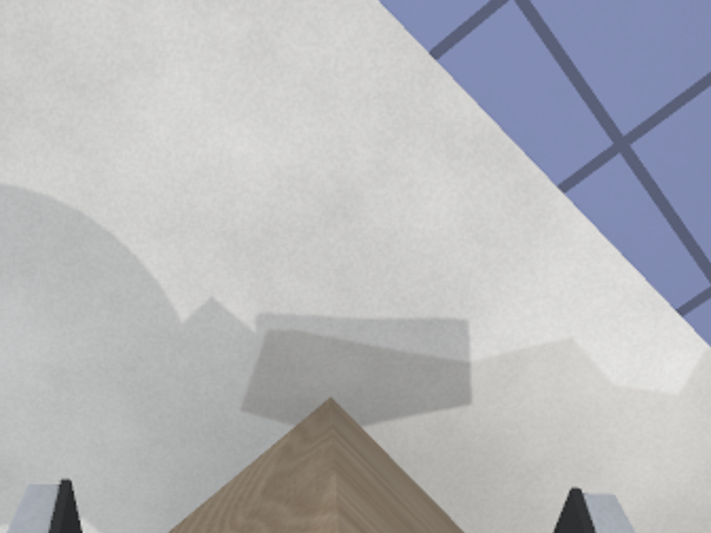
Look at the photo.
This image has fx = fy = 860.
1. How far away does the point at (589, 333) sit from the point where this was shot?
Around 17.8 centimeters
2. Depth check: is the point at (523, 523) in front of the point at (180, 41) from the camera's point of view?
No
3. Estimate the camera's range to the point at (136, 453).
Around 18.0 centimeters
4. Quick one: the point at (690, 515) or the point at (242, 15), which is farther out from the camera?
The point at (690, 515)
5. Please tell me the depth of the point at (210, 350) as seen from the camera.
Around 17.5 centimeters
